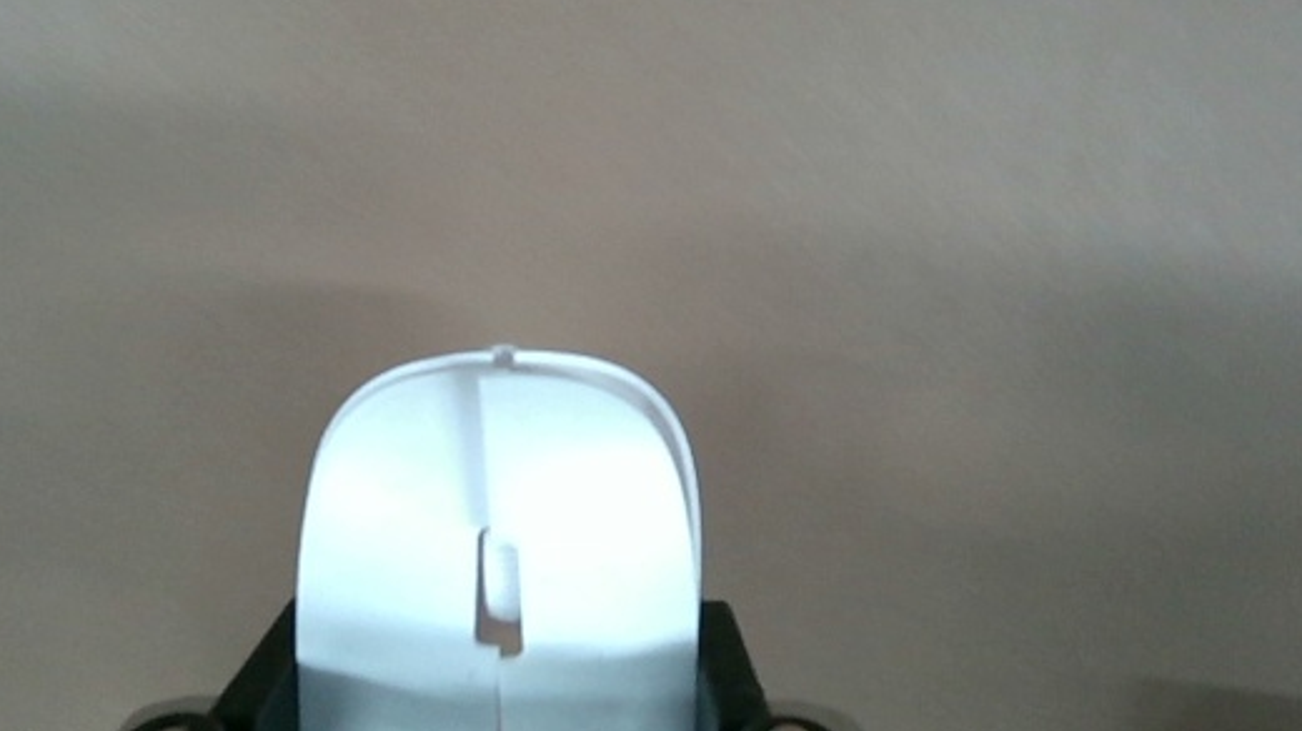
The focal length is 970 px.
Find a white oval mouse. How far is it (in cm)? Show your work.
Position in the image: (497, 619)
Endpoints: (296, 627), (697, 627)
Size in the image = 697 - 296 = 401 px
Physical size ≈ 5.3 cm
Depth = focal length × physical size / size in the image = 970 × 5.3 / 401 = 12.8 cm
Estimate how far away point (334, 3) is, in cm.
20.6
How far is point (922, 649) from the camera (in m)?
0.24
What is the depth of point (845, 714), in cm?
23.7
